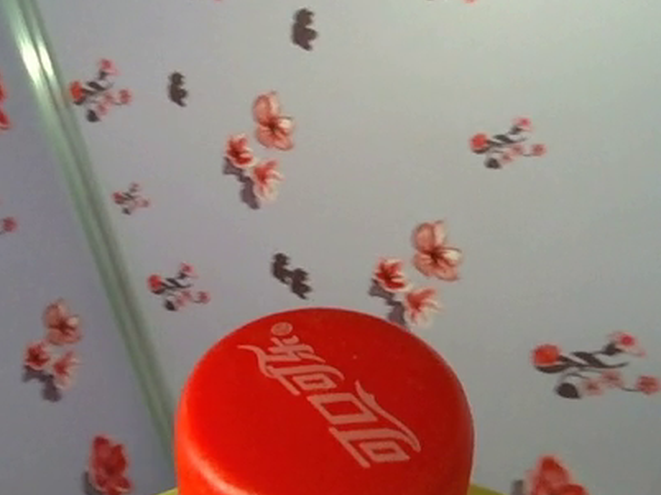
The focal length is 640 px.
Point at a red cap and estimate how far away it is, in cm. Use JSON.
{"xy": [326, 431], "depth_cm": 6.7}
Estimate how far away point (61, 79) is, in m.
0.917
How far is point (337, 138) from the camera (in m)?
0.712
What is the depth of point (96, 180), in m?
0.954
